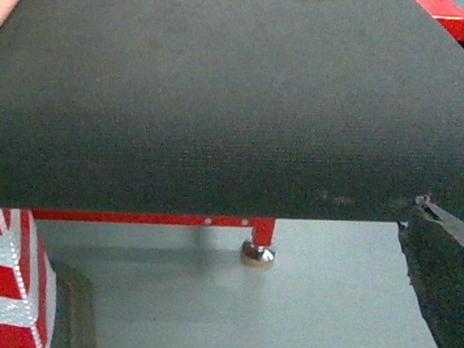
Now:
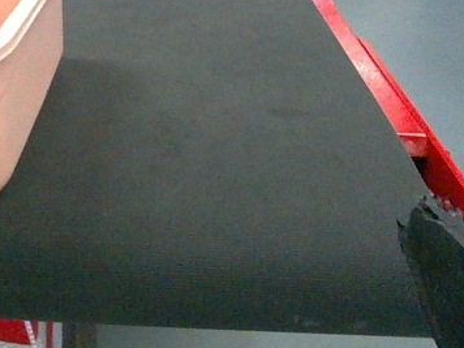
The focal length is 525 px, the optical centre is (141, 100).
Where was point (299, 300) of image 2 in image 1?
[329, 168]
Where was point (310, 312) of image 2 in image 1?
[342, 184]
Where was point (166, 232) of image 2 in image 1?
[169, 97]
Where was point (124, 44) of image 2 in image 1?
out of view
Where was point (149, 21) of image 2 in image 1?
out of view
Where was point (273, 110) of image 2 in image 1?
out of view
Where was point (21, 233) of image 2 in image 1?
out of view
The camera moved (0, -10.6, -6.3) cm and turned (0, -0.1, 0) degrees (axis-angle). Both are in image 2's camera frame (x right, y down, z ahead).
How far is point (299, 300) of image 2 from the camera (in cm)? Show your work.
Same point in image 1: (329, 168)
Lens distortion: small
Corrected for the turn = (329, 168) rotated by (0, 0.1, 0) degrees = (330, 168)
Disparity in y = 168 - 300 = -132 px
Pixels from centre = 168 - 100 = 68 px
Depth = (focal length * move down - pixels from centre * move ahead) / disparity = (525 * (-10.6) - 68 * (-6.3)) / (-132) = (-5565 - (-428.4)) / (-132) = -5136.6 / (-132) = 38.9 cm
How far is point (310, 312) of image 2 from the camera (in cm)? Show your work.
Same point in image 1: (342, 184)
Lens distortion: small
Corrected for the turn = (342, 184) rotated by (0, 0.1, 0) degrees = (343, 184)
Disparity in y = 184 - 312 = -128 px
Pixels from centre = 184 - 100 = 84 px
Depth = (focal length * move down - pixels from centre * move ahead) / disparity = (525 * (-10.6) - 84 * (-6.3)) / (-128) = (-5565 - (-529.2)) / (-128) = -5035.8 / (-128) = 39.3 cm
